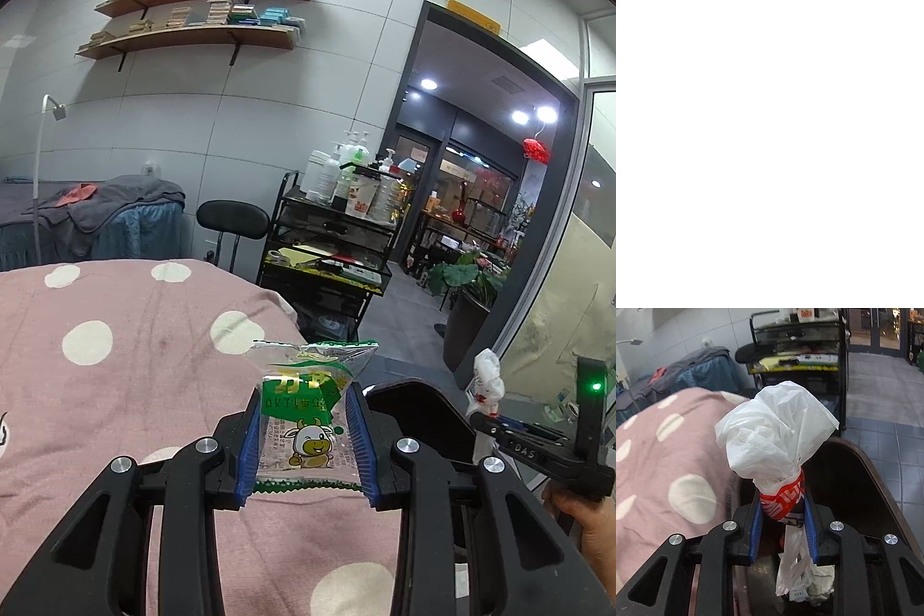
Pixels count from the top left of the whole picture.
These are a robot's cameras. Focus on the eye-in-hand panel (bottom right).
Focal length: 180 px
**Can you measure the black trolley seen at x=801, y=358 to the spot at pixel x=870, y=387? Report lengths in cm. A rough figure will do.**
195 centimetres

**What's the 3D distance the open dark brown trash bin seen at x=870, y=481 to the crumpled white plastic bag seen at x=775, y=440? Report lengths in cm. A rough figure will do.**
20 centimetres

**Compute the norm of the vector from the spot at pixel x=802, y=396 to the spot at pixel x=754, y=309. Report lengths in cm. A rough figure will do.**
123 centimetres

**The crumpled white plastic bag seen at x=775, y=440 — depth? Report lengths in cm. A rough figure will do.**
10 centimetres

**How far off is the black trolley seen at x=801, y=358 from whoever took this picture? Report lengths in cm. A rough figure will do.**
52 centimetres

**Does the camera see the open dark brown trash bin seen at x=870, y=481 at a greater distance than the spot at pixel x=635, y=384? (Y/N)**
N

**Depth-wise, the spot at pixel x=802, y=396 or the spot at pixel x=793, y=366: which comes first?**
the spot at pixel x=802, y=396

